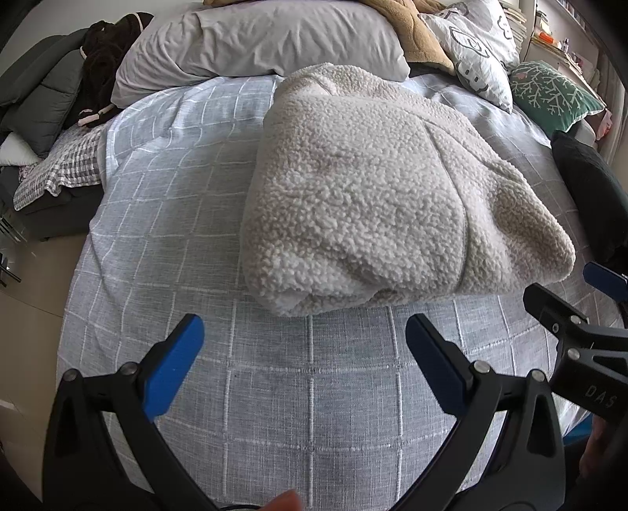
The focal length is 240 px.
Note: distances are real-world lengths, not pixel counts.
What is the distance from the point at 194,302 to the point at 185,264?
1.83 inches

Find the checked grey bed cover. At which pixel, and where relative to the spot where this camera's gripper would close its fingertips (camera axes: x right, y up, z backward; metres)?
(274, 394), offset (-0.023, -0.072, -0.028)

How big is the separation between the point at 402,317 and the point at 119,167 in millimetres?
522

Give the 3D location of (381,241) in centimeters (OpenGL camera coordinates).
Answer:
(4.6, 0.6, -14.1)

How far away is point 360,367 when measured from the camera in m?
0.171

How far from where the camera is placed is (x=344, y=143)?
164mm

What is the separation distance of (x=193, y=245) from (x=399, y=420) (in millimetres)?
257

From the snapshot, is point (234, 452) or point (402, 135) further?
point (402, 135)

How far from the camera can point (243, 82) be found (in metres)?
0.446

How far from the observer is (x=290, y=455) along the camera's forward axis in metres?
0.131

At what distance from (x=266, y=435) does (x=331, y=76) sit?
34.2 centimetres

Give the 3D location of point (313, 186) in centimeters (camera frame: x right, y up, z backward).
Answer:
(0.5, 4.1, -14.8)

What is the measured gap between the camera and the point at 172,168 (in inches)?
12.76

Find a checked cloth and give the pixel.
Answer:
(62, 169)

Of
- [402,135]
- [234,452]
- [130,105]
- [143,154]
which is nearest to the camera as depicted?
[234,452]

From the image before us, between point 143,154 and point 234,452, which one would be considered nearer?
point 234,452

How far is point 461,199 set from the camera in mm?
147

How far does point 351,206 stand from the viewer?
0.144 metres

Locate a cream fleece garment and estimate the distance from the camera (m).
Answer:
(376,188), 0.146 m

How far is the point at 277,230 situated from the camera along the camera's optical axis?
144 mm
